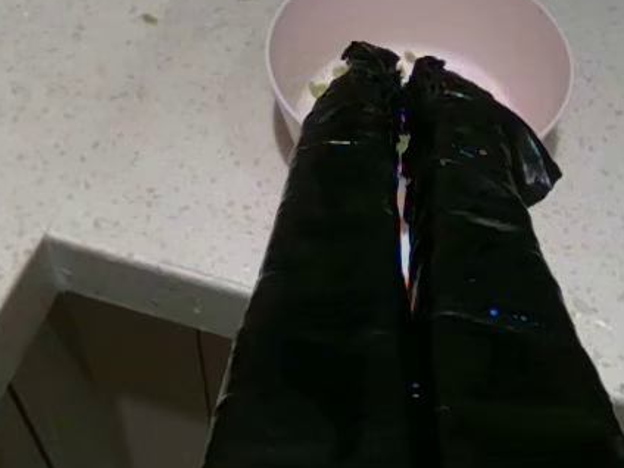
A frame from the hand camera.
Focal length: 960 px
Distance from camera to pixel (614, 83): does it exceed 90 centimeters?
nope
Looking at this photo, what's the depth of pixel (261, 140), in cm?
40.2 centimeters
Can you tell how far pixel (275, 58) is from the camera, in cm?
38.4 centimeters
I want to know how far pixel (227, 99) is from the camera. Give it in cm.
41.4 centimeters
